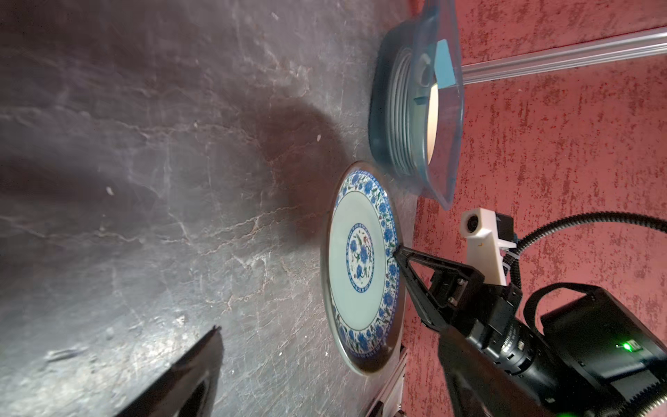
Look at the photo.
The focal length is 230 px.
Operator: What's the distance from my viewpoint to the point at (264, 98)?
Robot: about 18.0 cm
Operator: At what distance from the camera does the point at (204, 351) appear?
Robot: about 8.3 cm
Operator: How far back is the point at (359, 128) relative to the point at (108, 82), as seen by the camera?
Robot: about 20.7 cm
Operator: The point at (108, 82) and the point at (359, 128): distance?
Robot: about 25.4 cm
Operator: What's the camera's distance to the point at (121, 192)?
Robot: about 11.5 cm
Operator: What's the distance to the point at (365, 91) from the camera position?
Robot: about 31.9 cm
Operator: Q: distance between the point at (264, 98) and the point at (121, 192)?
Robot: about 10.9 cm
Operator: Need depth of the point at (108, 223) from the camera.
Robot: about 11.2 cm
